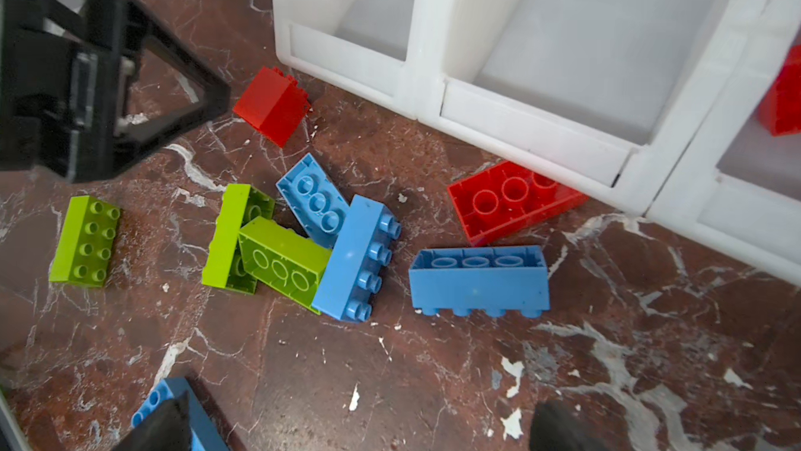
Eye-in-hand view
Hauling the green brick @ (248, 205) over to the blue studded plastic brick @ (461, 281), which side of the green brick @ (248, 205) is the leading side, right or left?
=> Right
Would the test x > width / 2 evaluate to true for the green brick @ (248, 205)?
=> No
If the image were flipped so that up becomes down, which side of the red lego @ (505, 199) would the blue lego @ (351, 281) be on, left or right?
=> Left
Suppose a pointer is wrongly resting on the red lego @ (505, 199) instead of the blue lego @ (351, 281). To fix it, should it slide right or left in the picture?
=> Left
Scanning the gripper right-to-left across the camera view, does it line up with the blue studded plastic brick @ (461, 281) before or after crossing where it is now?
=> Before
